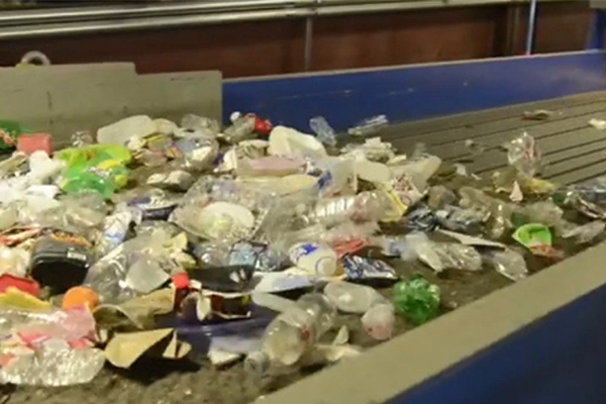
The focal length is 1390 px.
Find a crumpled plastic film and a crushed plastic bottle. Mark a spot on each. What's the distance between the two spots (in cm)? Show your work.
Crumpled plastic film: at (49, 368), depth ≈ 272.7 cm
Crushed plastic bottle: at (356, 208), depth ≈ 347.7 cm
Difference in the image plane ≈ 72.7 cm
Depth difference = 347.7 - 272.7 = 75.0 cm
Total distance = √(difference in the image plane² + depth difference²) = √(72.7² + 75.0²) = 104.5 cm
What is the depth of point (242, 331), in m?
2.87
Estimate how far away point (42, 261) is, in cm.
304.4
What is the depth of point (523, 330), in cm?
287.4
